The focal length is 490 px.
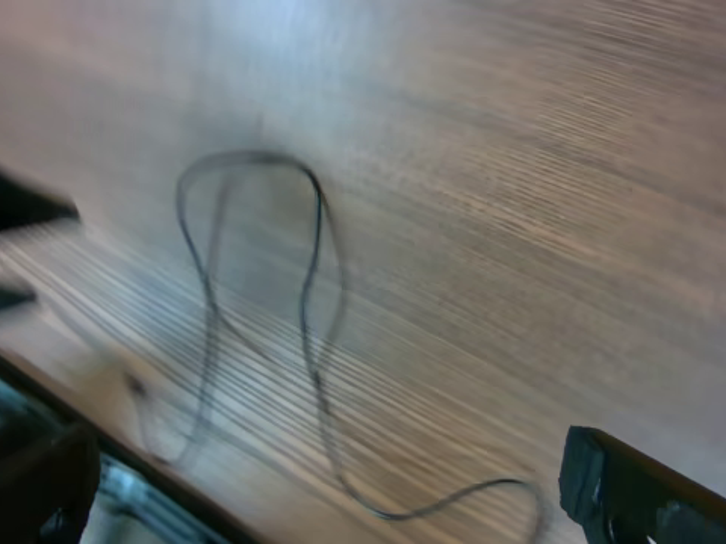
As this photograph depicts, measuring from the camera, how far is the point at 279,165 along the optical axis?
0.348m

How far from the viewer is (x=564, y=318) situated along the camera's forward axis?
30.1 centimetres

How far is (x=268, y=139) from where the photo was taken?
0.346m

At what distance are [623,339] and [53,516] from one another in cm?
29.4

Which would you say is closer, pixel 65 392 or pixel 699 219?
pixel 699 219

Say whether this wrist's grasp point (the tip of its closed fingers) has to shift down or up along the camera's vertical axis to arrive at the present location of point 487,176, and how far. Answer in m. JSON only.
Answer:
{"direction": "up", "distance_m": 0.092}

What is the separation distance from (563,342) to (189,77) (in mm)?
318

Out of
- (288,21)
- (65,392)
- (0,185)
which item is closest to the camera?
(0,185)

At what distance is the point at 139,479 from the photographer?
0.463m

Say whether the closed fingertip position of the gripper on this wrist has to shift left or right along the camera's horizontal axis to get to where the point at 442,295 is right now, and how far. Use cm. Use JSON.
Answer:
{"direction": "right", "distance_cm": 5.7}

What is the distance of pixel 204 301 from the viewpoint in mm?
402

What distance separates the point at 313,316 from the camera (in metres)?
0.365

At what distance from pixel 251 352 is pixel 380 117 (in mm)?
210

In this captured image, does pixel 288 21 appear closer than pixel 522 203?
No

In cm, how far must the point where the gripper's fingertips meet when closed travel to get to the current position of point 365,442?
29.5

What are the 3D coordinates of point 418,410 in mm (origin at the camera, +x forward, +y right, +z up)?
(351, 39, -98)

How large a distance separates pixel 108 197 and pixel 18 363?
10.07 inches

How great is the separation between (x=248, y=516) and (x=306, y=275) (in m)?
0.242

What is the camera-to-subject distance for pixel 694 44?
9.76 inches

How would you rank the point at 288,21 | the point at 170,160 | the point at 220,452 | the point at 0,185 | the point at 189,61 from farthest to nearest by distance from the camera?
the point at 220,452 > the point at 170,160 > the point at 189,61 > the point at 288,21 > the point at 0,185

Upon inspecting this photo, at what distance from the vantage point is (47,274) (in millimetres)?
469

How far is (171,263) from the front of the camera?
406mm

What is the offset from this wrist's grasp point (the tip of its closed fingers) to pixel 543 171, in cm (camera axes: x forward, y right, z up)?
(19.1, 10.8, 9.2)

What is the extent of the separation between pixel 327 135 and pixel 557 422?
0.238 metres

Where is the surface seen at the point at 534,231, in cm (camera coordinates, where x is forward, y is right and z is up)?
(29.6, 10.1, 2.4)

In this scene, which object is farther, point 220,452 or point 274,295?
point 220,452

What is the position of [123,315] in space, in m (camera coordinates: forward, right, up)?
(0.442, -0.222, -0.040)
